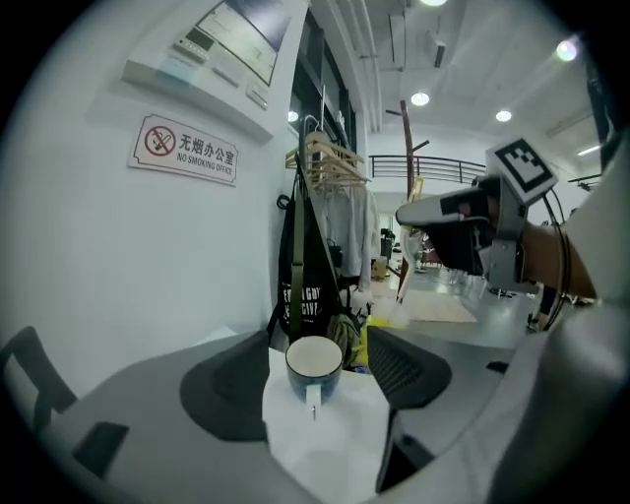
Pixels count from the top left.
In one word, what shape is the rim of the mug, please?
Round
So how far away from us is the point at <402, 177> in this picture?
About 4225 millimeters.
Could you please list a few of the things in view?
Mug, wall sign, hangers, clothes, black bag
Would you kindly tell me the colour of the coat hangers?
Light wood or beige
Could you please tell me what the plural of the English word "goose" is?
Geese
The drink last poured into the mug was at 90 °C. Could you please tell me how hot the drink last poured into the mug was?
The drink last poured into the mug was at 90 °C.
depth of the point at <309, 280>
About 443 millimeters.
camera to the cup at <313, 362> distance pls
About 165 millimeters.
